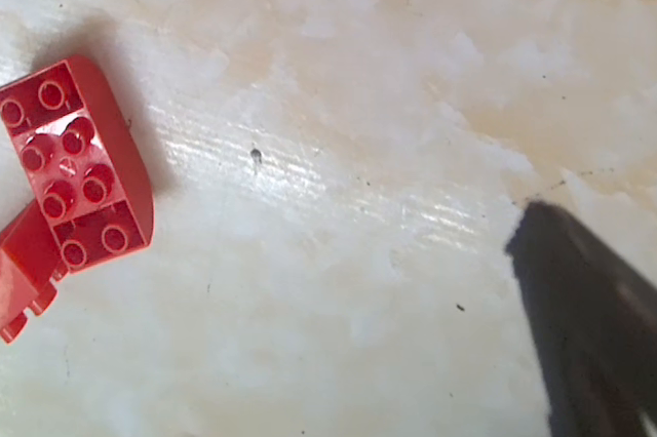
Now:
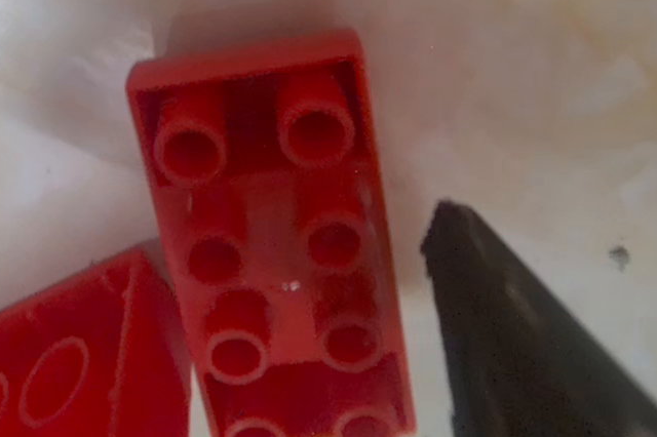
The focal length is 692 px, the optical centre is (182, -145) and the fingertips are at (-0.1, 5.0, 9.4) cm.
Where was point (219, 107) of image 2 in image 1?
[20, 92]
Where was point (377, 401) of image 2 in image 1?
[118, 221]
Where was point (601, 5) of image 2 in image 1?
[196, 27]
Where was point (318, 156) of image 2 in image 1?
[55, 104]
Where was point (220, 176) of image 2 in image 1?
[30, 124]
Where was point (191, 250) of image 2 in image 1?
[30, 164]
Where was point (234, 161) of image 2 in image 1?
[30, 115]
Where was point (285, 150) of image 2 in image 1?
[44, 104]
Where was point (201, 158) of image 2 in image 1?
[20, 116]
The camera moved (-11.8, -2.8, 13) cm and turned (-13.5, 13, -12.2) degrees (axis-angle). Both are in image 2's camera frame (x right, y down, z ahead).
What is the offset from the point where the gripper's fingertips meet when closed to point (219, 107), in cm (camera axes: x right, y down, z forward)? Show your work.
Match in image 1: (20, 92)
Lens distortion: small
Without the rotation = (20, 92) rotated by (13.5, -13, 12.2) degrees = (-178, -124)
Shift in x = -178 - 219 = -397 px
Pixels from centre = -178 - 182 = -360 px
Depth = (focal length * move right - pixels from centre * move ahead) / shift = (692 * (-11.8) - (-360) * 13) / (-397) = (-8165.6 - (-4680)) / (-397) = -3485.6 / (-397) = 8.8 cm
Right of the camera: about 0.5 cm
Down from the camera: about 3.0 cm
From the fingertips = (right, down, depth) - fingertips = (0.5, 3.0, 8.8) - (-0.1, 5.0, 9.4) = (0.6, -2.0, -0.6) cm
Between the fingers? no
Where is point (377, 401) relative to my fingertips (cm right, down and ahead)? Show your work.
Match in image 1: (118, 221)
Lens distortion: small
Without the rotation = (118, 221) rotated by (13.5, -13, 12.2) degrees = (-91, 11)
Shift in x = -91 - 377 = -468 px
Pixels from centre = -91 - 182 = -273 px
Depth = (focal length * move right - pixels from centre * move ahead) / shift = (692 * (-11.8) - (-273) * 13) / (-468) = (-8165.6 - (-3549)) / (-468) = -4616.6 / (-468) = 9.9 cm
Right of the camera: about 2.8 cm
Down from the camera: about 7.3 cm
From the fingertips = (right, down, depth) - fingertips = (2.8, 7.3, 9.9) - (-0.1, 5.0, 9.4) = (2.9, 2.3, 0.5) cm
Between the fingers? no
